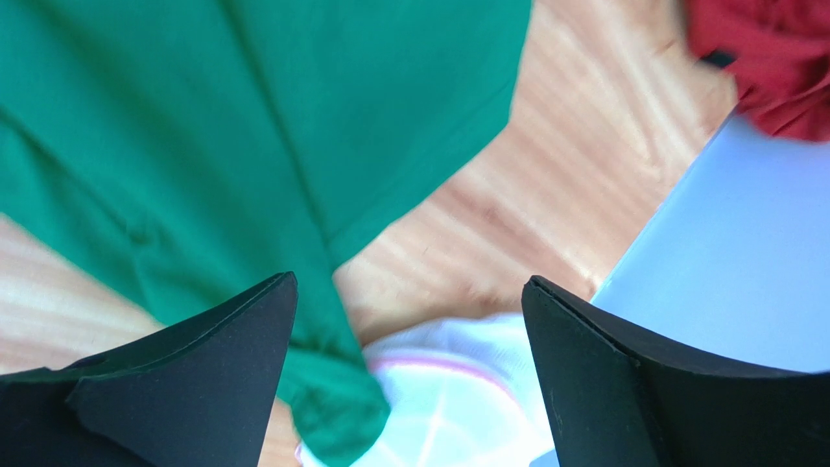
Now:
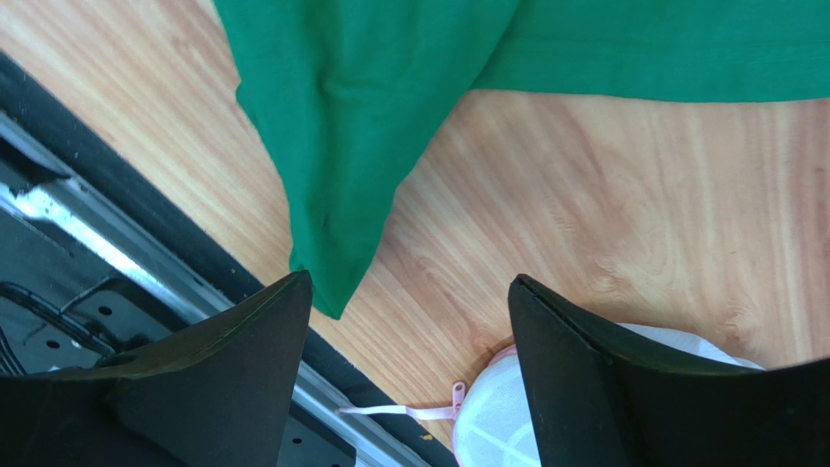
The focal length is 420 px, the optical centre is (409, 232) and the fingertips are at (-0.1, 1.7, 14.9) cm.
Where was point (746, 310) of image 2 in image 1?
[474, 278]
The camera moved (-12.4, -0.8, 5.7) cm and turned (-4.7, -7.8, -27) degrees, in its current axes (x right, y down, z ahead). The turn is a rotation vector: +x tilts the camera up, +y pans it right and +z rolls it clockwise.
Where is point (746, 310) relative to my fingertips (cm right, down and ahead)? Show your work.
Same point in image 1: (474, 278)
Lens distortion: small
With the camera's turn undone = (474, 278) rotated by (4.7, 7.8, 27) degrees = (510, 284)
Disparity in x = 510 − 746 = -236 px
Pixels from centre = 510 − 409 = 101 px
Depth = (focal length × move right − pixels from centre × move ahead) / disparity = (420 × (-12.4) − 101 × 5.7) / (-236) = (-5208 − 575.7) / (-236) = -5783.7 / (-236) = 24.5 cm
Right of the camera ≈ 20.0 cm
Down from the camera ≈ 4.6 cm
Offset = (right, down, depth) − fingertips = (20.0, 4.6, 24.5) − (-0.1, 1.7, 14.9) = (20.1, 2.9, 9.6) cm
Between the fingers? no
